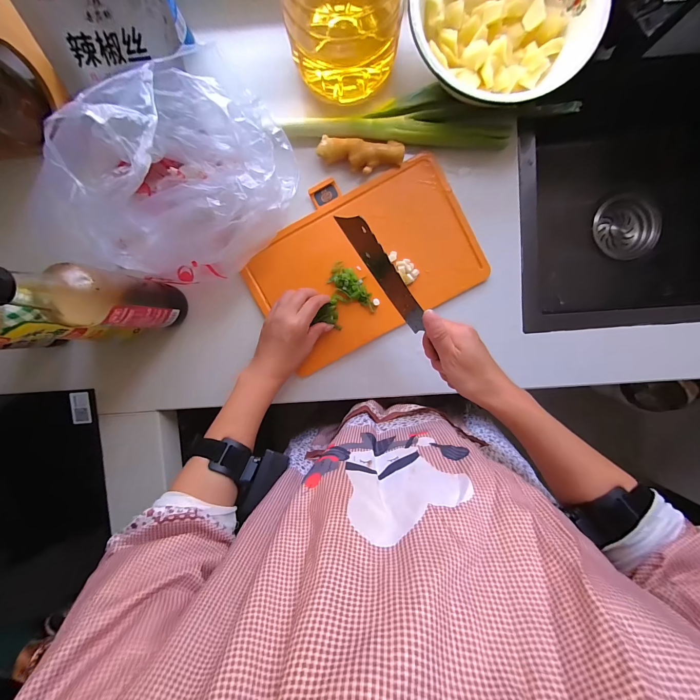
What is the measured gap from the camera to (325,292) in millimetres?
475

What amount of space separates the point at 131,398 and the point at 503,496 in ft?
1.708

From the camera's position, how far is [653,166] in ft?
2.257

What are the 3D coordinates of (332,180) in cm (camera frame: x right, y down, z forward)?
(-2.5, -24.4, 44.6)

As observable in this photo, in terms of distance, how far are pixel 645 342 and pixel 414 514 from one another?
53.5cm

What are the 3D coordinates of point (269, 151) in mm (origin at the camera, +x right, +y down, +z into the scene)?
(-89, -221, 344)

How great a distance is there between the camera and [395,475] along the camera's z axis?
0.855ft

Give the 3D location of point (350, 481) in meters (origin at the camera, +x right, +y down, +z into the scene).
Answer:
(0.001, 0.102, 0.241)

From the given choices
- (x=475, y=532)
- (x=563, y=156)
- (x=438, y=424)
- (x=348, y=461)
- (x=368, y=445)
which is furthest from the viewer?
(x=563, y=156)

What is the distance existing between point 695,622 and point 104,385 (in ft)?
2.197

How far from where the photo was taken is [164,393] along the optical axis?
19.00 inches

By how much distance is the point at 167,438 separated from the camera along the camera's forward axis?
0.499 meters

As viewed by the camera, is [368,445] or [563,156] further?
[563,156]

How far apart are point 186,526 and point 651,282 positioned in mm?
997

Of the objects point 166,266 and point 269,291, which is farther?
point 269,291

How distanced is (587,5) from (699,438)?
5.307 ft

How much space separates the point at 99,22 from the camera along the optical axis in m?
0.346

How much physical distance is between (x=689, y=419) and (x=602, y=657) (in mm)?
1719

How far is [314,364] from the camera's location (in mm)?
467

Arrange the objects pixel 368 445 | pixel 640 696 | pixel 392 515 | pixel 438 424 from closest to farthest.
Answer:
pixel 640 696
pixel 392 515
pixel 368 445
pixel 438 424

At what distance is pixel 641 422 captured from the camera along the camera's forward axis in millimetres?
1410

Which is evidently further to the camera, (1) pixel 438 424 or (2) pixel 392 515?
(1) pixel 438 424

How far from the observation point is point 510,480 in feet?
0.766
